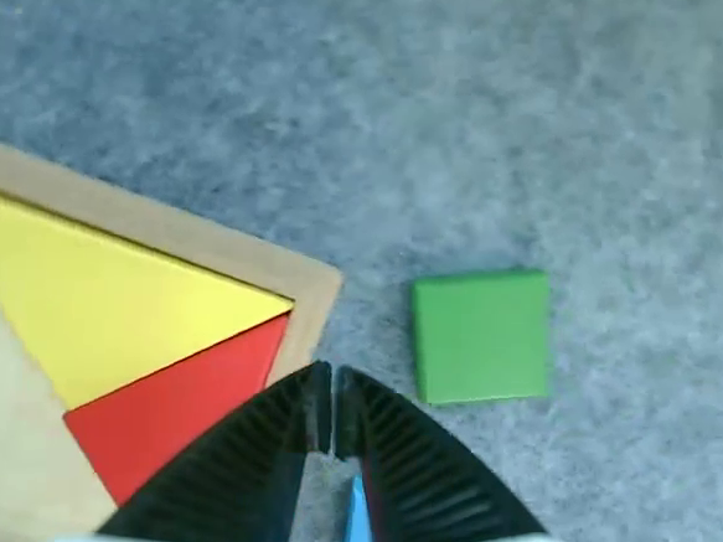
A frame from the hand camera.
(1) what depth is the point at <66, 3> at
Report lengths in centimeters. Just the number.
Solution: 14.5
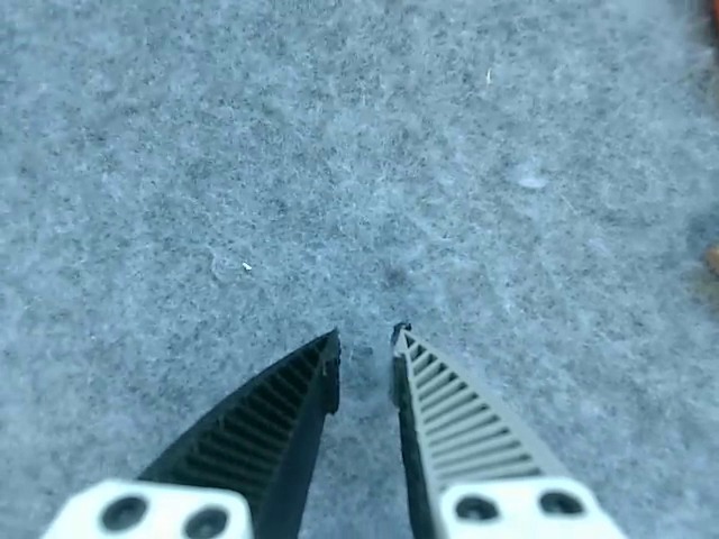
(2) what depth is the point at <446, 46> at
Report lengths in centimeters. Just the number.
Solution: 14.0
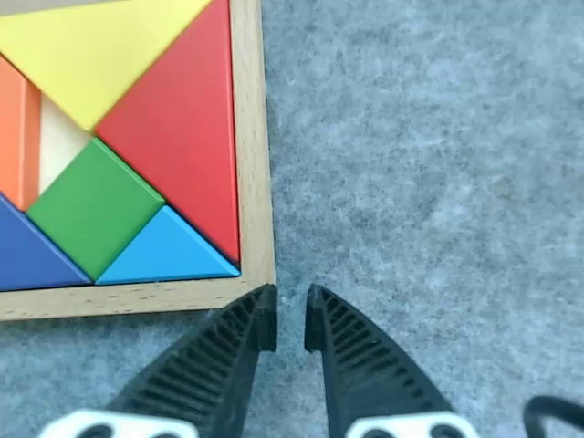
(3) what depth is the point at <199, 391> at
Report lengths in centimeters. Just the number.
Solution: 8.2
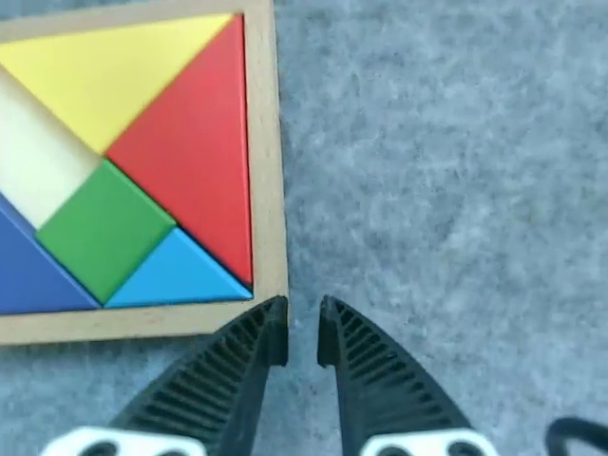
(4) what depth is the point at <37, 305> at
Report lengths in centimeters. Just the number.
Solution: 14.2
